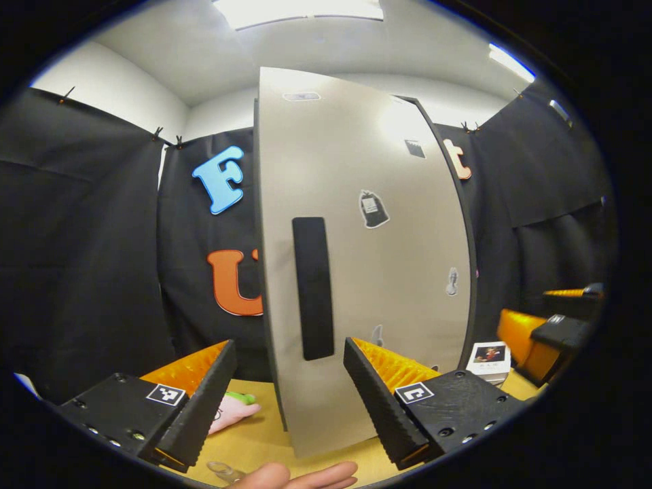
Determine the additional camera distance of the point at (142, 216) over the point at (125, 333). 18.4cm
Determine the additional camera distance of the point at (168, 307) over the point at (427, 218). 41.6cm
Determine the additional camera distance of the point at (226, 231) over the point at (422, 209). 50.4cm
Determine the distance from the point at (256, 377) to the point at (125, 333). 55.9cm
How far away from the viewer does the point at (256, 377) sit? 68.1cm
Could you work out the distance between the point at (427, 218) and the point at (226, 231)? 73.4cm
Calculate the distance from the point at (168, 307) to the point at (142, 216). 45.6cm
